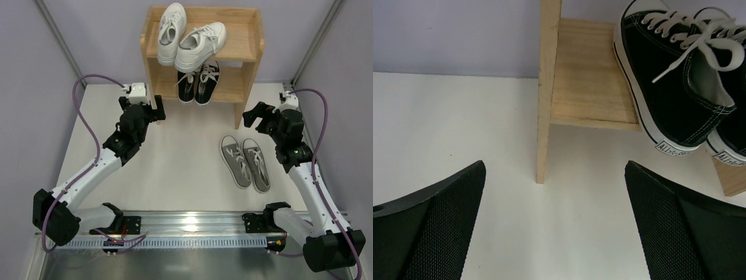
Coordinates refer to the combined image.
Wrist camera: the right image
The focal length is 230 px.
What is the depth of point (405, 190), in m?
0.41
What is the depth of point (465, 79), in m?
0.57
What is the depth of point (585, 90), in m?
0.29
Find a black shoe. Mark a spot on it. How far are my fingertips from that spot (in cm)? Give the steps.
Where the fingertips would meet: at (554, 169), depth ≈ 14.9 cm
Black shoe: at (663, 82), depth ≈ 23.9 cm
Forward = object depth − fingertip depth = 23.9 − 14.9 = 9.0 cm
Right of the fingertips ≈ 11.3 cm
Down from the fingertips ≈ -8.1 cm
Distance = √(forward² + right² + down²) = √(9.0² + 11.3² + (-8.1)²) = 16.6 cm
